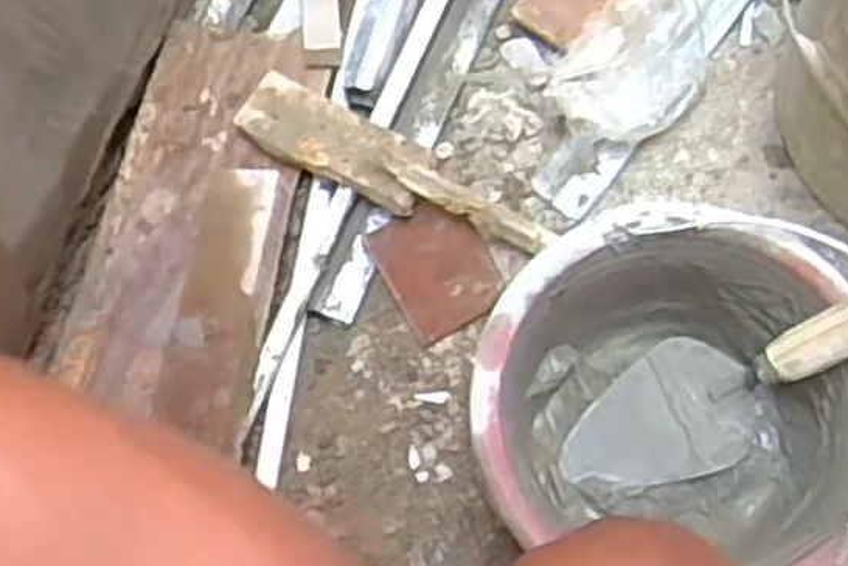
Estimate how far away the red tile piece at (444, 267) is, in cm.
87.4
